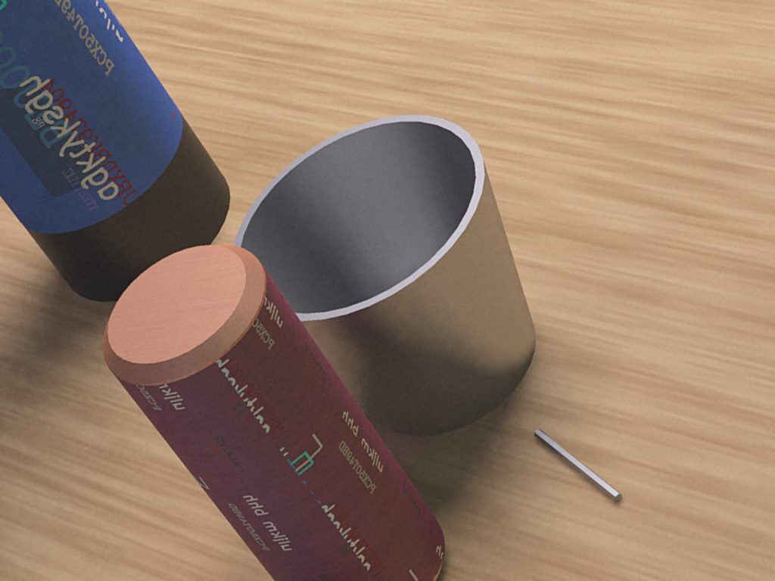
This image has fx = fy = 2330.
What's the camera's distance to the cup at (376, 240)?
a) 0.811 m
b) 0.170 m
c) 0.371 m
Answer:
a)
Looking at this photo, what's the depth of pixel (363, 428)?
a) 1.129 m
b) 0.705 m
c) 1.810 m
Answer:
b)
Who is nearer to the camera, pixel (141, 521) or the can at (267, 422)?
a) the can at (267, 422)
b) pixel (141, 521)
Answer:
a)
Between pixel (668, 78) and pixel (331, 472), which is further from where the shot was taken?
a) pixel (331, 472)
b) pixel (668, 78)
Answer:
b)
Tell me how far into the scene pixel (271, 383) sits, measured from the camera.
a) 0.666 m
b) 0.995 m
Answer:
a)
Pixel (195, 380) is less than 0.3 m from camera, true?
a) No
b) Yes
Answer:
a)
